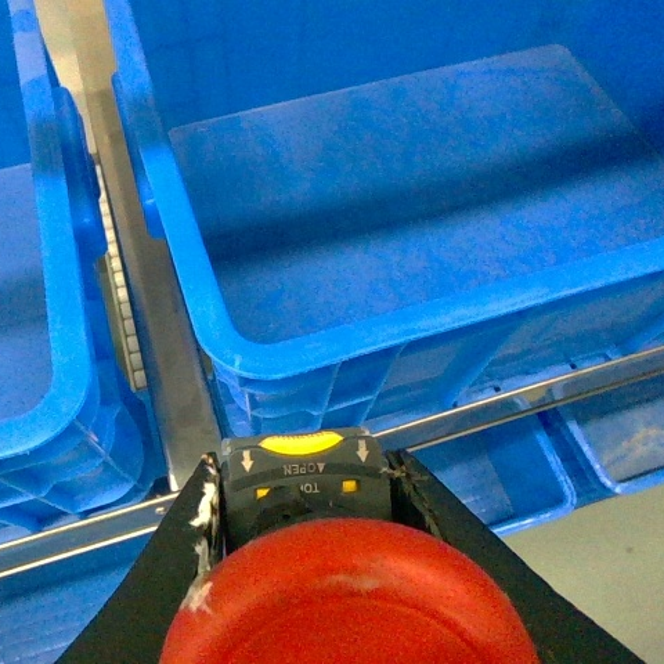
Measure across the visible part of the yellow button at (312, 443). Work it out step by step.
Actual size ≈ 1.3 cm
Edges: (262, 448), (340, 441)
Apparent size = √((340 − 262)² + (448 − 441)²) = 78 px
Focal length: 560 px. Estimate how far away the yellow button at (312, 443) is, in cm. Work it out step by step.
Depth = focal length × actual size ÷ apparent size = 560 × 1.3 ÷ 78 = 9.3 cm
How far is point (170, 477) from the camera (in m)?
0.338
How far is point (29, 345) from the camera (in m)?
0.400
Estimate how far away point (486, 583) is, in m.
0.066
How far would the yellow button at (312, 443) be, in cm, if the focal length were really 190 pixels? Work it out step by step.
Depth = focal length × actual size ÷ apparent size = 190 × 1.3 ÷ 78 = 3.2 cm
